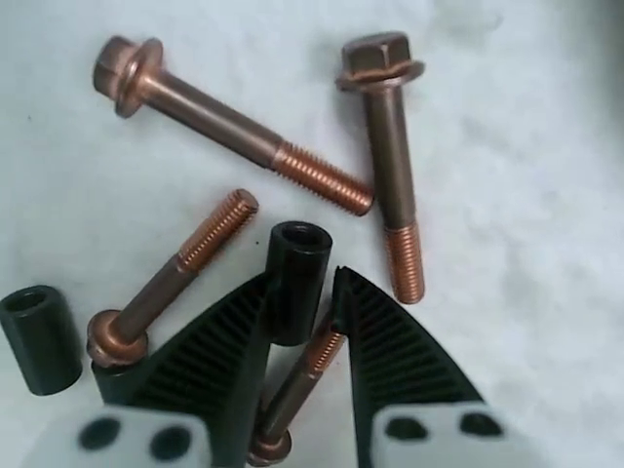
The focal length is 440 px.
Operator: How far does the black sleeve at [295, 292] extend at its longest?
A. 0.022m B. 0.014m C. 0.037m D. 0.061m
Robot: C. 0.037m
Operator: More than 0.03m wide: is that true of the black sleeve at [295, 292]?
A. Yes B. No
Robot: B. No
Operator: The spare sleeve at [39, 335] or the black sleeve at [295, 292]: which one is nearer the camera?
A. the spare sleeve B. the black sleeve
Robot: B. the black sleeve
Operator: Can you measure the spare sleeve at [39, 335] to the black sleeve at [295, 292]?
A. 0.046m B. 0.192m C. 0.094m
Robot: C. 0.094m
